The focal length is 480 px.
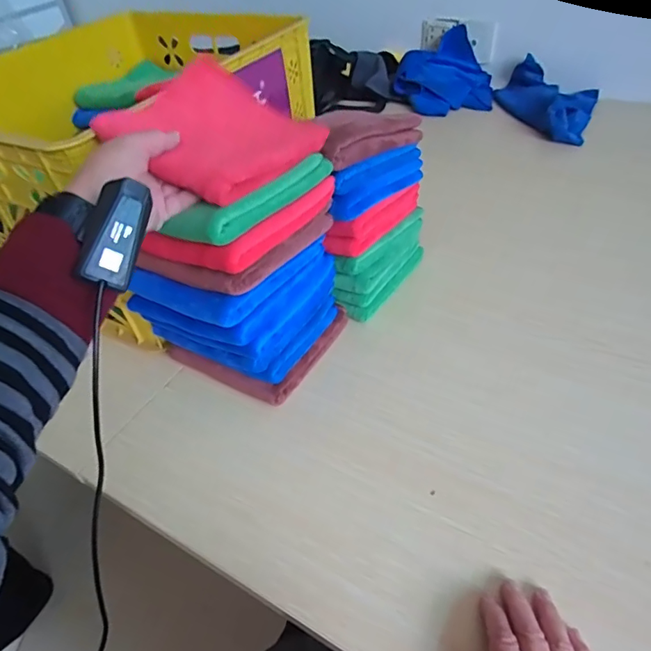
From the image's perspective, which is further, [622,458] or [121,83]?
[121,83]

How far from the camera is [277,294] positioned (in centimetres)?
51.4

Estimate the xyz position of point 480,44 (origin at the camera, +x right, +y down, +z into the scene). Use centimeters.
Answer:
(38.7, -70.4, 120.8)

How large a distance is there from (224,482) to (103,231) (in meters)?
0.287

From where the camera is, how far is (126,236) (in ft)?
1.019

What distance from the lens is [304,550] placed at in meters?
0.440

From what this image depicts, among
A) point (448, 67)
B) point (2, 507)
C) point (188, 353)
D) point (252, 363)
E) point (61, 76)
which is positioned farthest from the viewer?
point (448, 67)

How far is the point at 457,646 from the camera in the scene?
0.374m

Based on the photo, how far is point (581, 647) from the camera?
35.8 cm

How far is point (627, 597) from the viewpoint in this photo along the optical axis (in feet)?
1.276

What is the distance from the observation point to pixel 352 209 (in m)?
0.543

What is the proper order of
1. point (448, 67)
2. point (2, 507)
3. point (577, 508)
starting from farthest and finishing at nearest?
point (448, 67)
point (577, 508)
point (2, 507)

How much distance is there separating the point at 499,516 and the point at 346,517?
0.140m

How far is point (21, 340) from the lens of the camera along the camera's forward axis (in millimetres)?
285

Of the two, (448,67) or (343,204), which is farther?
(448,67)

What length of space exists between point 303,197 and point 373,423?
251 millimetres

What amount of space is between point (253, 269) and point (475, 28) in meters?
1.100

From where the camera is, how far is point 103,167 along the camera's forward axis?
358 millimetres

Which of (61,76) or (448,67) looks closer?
(61,76)

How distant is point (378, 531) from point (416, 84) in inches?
42.44

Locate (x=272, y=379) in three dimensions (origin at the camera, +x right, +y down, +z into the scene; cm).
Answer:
(-5.9, 6.0, 53.9)

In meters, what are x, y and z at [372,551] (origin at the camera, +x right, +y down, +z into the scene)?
(0.042, 0.203, 0.433)
